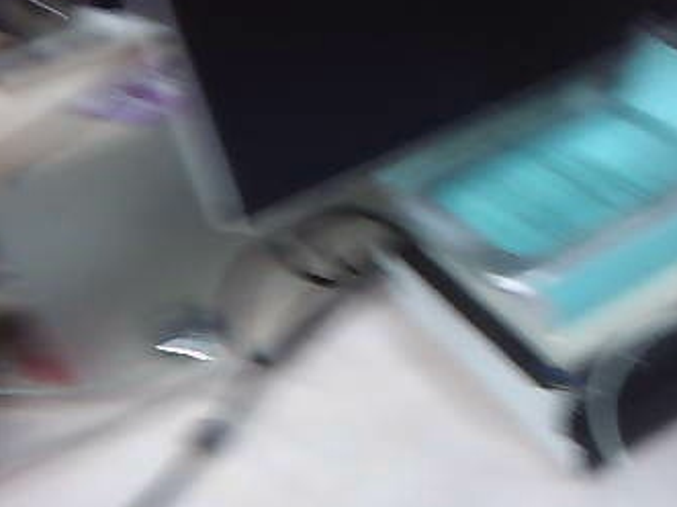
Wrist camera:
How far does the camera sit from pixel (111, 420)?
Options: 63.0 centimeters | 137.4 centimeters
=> 63.0 centimeters
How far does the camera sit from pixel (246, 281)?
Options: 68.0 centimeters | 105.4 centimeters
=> 68.0 centimeters
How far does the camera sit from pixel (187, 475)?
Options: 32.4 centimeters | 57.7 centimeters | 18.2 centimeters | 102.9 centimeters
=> 57.7 centimeters
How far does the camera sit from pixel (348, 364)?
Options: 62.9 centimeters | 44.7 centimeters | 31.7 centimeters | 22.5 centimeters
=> 62.9 centimeters
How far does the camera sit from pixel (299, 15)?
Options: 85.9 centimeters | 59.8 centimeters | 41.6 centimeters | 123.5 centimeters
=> 41.6 centimeters
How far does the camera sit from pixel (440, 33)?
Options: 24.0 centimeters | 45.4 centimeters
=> 45.4 centimeters
